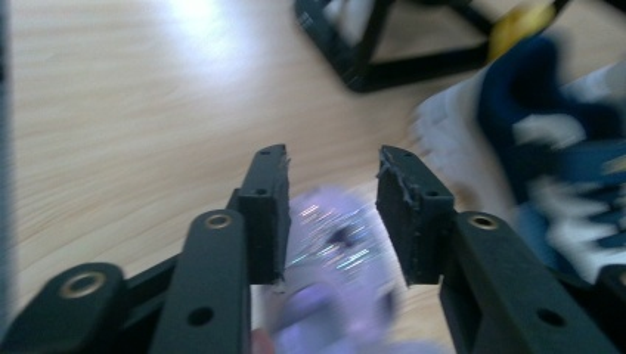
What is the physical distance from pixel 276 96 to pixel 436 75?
0.170 metres

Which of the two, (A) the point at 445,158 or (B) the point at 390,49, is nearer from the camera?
(A) the point at 445,158

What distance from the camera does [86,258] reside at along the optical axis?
17.6 centimetres

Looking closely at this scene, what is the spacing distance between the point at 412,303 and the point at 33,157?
257mm

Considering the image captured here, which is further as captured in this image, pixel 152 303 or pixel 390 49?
pixel 390 49

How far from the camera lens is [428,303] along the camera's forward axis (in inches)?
7.66

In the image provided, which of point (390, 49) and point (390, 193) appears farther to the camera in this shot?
point (390, 49)

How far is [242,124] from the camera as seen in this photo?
25.1 centimetres

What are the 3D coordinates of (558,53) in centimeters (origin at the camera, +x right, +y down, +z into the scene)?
(16.2, -8.1, 20.9)

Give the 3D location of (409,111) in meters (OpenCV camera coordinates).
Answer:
(0.089, -0.061, 0.295)

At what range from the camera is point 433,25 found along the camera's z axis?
1.299 ft

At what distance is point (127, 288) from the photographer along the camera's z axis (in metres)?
0.061

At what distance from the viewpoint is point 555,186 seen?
0.572 feet

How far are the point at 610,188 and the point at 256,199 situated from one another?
19.6 cm

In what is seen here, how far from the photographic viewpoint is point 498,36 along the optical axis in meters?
0.220

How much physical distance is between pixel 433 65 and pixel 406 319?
25.1 cm

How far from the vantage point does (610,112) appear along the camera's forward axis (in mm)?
190
